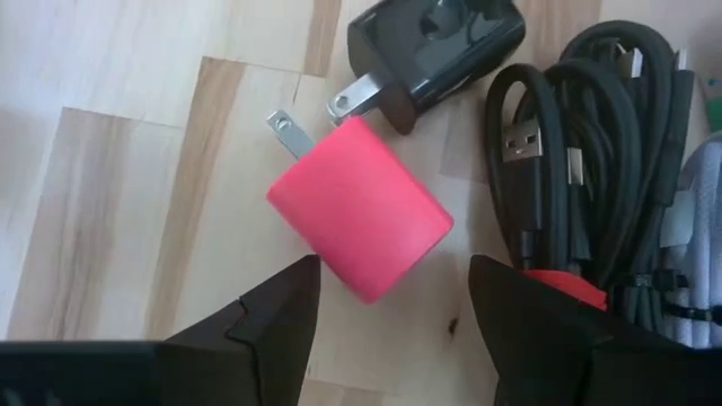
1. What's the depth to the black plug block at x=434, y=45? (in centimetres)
Approximately 9.4 centimetres.
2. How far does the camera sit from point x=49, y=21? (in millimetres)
Approximately 128 millimetres.
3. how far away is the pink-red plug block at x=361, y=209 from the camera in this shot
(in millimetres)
Approximately 91 millimetres.
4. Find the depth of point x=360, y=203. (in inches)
Approximately 3.6 inches.
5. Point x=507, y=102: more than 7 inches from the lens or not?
No.
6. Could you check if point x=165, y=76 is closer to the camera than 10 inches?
Yes.
